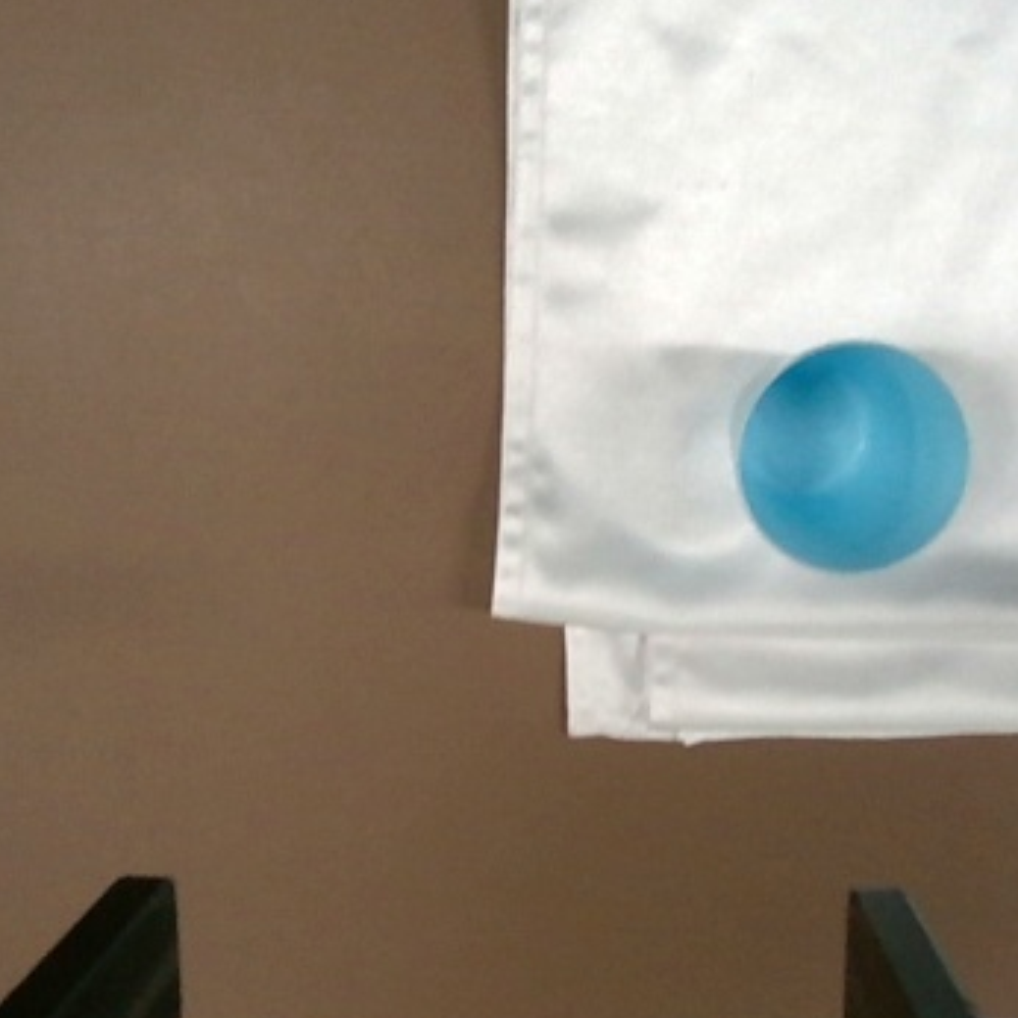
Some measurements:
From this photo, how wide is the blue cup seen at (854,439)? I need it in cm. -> That'd be about 8.0 cm.
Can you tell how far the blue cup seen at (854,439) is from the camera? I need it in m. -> It's 0.411 m away.
